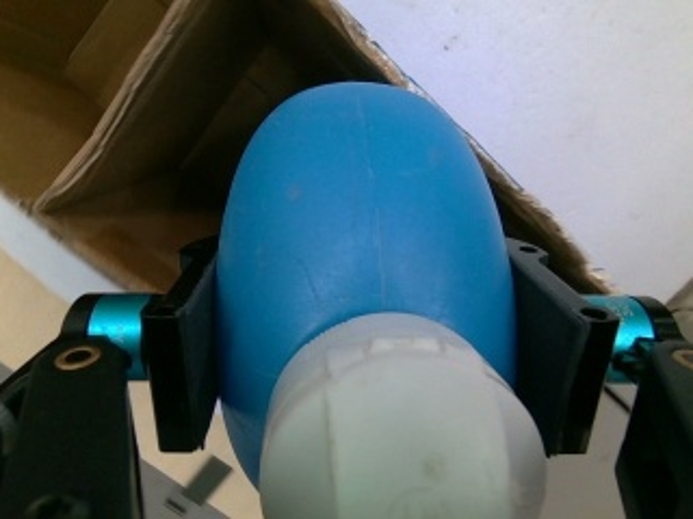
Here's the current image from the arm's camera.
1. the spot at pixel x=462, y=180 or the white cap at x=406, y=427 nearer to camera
the white cap at x=406, y=427
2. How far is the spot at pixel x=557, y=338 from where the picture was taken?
8.3 centimetres
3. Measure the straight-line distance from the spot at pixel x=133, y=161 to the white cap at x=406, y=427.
15.9 centimetres
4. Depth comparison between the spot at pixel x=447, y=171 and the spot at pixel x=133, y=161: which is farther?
the spot at pixel x=133, y=161
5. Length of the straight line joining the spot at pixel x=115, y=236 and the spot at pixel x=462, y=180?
11.4 centimetres
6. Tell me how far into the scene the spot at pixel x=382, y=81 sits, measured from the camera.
14.0 centimetres
